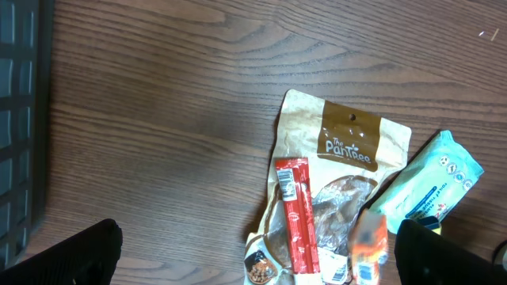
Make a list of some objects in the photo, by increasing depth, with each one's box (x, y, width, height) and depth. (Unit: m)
gray plastic basket: [0, 0, 53, 270], 0.188 m
red stick packet: [275, 158, 47, 127], 0.259 m
orange packet: [351, 209, 37, 76], 0.266 m
brown snack pouch: [245, 90, 166, 194], 0.268 m
teal wet wipes pack: [371, 131, 112, 103], 0.291 m

